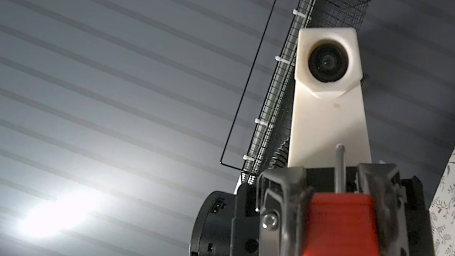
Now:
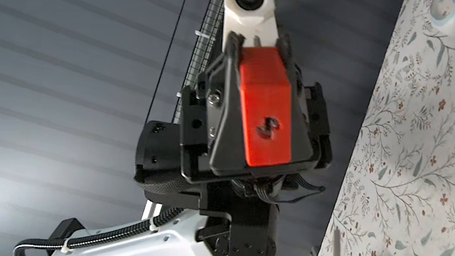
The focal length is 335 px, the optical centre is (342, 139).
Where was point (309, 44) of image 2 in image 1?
[392, 67]
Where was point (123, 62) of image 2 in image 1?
[208, 87]
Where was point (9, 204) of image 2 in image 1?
[107, 217]
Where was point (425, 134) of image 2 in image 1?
out of view
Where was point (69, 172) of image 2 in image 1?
[157, 191]
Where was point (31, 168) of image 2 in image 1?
[127, 185]
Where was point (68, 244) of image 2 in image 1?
out of view
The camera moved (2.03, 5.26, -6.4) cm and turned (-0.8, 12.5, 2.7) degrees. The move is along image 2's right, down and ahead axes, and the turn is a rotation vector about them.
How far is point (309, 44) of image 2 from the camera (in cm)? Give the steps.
Match in image 1: (392, 67)
Lens distortion: small, but non-square pixels can throw off triangulation
Depth by eye ≈ 76.1 cm
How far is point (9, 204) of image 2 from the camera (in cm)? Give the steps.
Match in image 1: (107, 217)
Lens distortion: small, but non-square pixels can throw off triangulation
Depth by eye ≈ 64.6 cm
